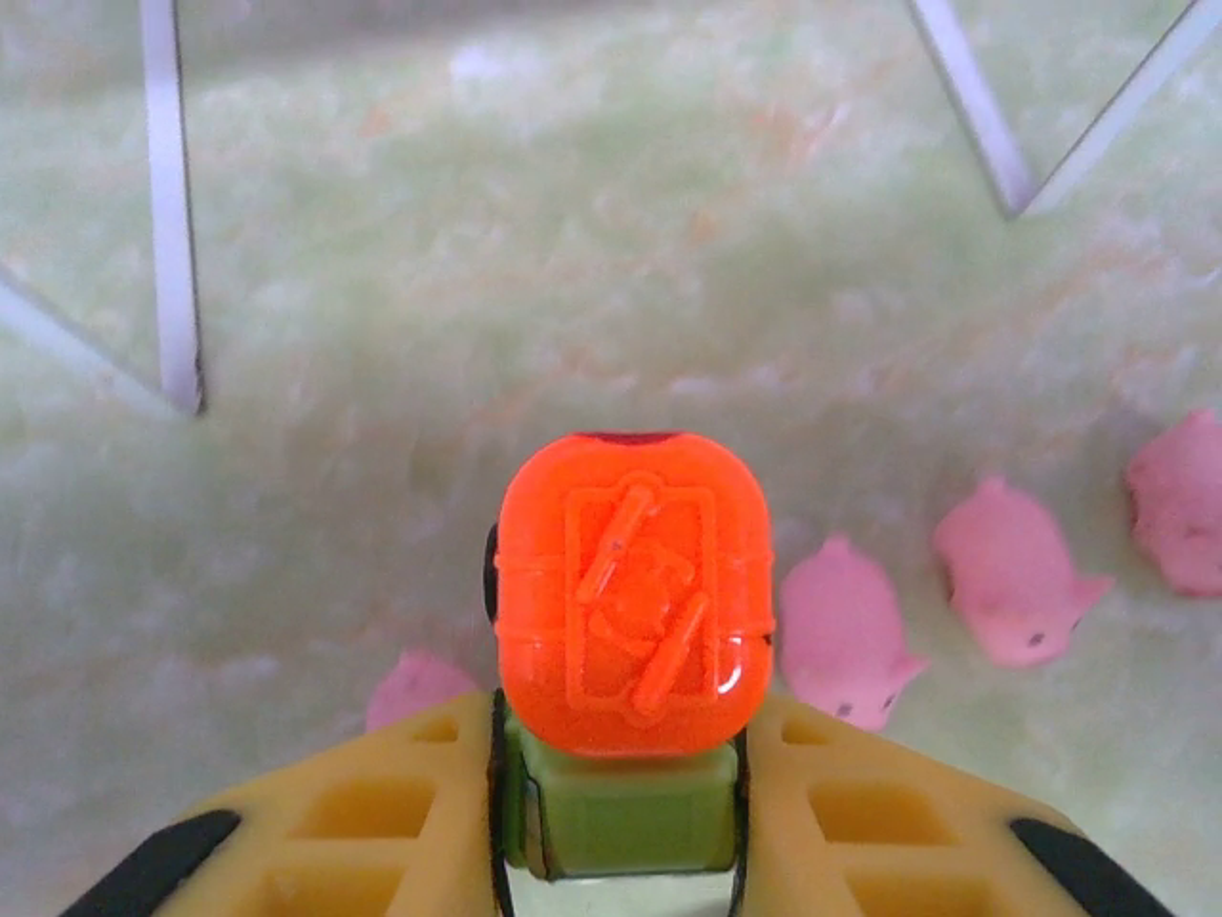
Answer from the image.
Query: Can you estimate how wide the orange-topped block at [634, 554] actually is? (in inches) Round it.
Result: 1
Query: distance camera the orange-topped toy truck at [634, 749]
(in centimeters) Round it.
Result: 7
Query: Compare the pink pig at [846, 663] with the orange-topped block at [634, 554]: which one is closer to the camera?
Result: orange-topped block
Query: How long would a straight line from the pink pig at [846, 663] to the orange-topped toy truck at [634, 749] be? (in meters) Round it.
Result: 0.13
